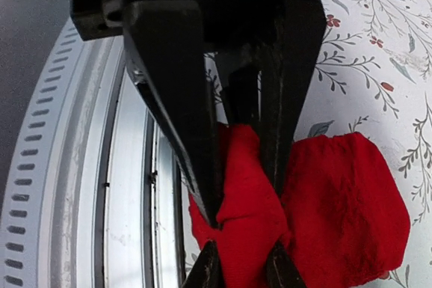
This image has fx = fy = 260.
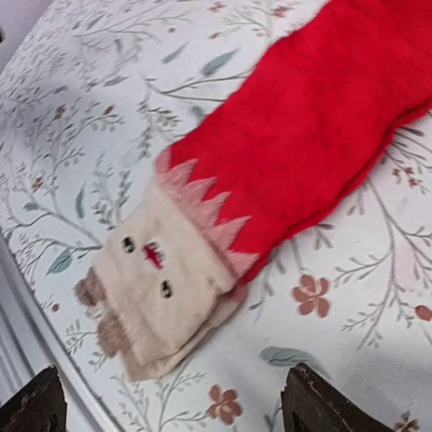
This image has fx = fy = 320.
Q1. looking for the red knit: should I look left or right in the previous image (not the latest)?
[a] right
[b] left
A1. a

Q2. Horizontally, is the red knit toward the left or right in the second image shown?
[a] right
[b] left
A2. a

